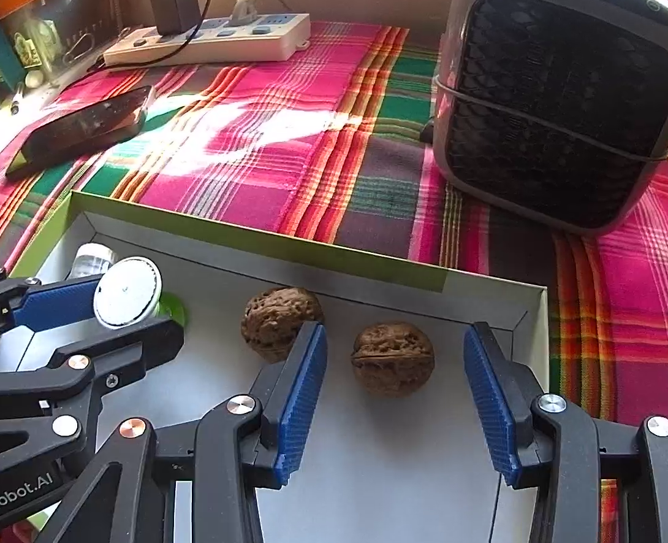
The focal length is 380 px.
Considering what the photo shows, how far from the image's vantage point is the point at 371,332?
132 mm

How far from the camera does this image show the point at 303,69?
297 millimetres

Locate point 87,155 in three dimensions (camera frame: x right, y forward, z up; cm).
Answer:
(-20.6, 25.1, 8.6)

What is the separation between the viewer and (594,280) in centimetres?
15.8

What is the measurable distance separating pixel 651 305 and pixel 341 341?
0.533 feet

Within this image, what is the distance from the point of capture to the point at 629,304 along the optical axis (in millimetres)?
149

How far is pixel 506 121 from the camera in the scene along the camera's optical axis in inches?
5.61

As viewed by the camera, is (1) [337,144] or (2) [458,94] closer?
(2) [458,94]

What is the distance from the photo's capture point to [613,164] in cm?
12.5

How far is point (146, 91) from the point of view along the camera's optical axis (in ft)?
0.92

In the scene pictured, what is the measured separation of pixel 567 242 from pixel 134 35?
0.51 metres

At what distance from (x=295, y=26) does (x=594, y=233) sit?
31.1 centimetres

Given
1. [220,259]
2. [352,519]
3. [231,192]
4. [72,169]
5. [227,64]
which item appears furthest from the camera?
[227,64]

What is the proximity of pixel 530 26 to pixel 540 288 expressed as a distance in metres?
0.10

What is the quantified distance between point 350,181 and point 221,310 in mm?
101

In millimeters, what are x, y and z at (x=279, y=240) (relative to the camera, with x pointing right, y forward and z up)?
(-21, 145, 12)

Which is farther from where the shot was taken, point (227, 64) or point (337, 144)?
point (227, 64)

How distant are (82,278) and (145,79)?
0.28 metres

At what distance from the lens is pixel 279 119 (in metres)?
0.25

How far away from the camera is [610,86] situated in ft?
0.34

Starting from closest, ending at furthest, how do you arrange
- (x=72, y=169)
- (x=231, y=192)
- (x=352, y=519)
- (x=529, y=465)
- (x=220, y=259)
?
(x=529, y=465), (x=352, y=519), (x=220, y=259), (x=231, y=192), (x=72, y=169)

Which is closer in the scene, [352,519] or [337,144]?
[352,519]

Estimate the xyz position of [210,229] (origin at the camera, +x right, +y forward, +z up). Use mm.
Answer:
(-53, 154, 17)
